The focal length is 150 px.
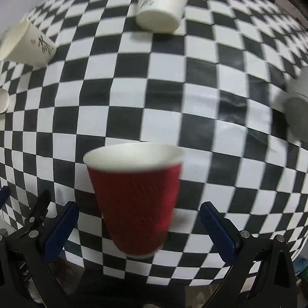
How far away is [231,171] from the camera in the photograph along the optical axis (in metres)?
0.171

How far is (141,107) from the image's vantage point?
0.166 meters

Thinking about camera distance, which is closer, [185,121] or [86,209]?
[185,121]

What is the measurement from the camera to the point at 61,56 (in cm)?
15.8

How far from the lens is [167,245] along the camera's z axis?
0.636 feet

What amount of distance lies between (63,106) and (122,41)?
0.123 metres

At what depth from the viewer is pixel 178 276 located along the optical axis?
0.206 metres

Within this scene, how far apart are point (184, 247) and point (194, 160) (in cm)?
14.0

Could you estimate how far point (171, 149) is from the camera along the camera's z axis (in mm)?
170

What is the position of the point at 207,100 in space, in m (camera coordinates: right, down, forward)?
(0.066, -0.064, 0.160)

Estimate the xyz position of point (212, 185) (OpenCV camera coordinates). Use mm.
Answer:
(77, 40, 175)

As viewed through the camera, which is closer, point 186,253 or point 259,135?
point 259,135

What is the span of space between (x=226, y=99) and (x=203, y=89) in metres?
0.032

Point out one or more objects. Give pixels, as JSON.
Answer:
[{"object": "red cup", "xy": [137, 201]}]

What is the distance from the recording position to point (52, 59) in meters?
0.159

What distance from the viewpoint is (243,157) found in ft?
0.548

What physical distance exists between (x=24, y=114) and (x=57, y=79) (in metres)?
0.095
